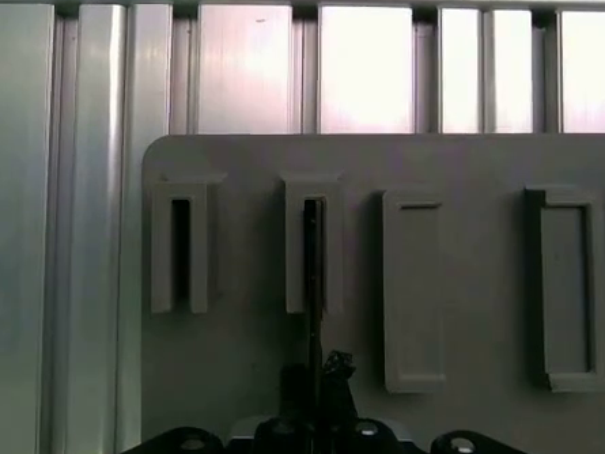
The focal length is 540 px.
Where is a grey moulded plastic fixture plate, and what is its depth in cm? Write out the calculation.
Pixel: (494, 261)
Edges: (424, 136), (424, 432)
Apparent size = 432 - 136 = 296 px
Actual size ≈ 9.2 cm
Distance from the camera = focal length * actual size / apparent size = 540 * 9.2 / 296 = 16.8 cm
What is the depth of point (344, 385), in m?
0.143
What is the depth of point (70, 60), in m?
0.178
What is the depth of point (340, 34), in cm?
17.7
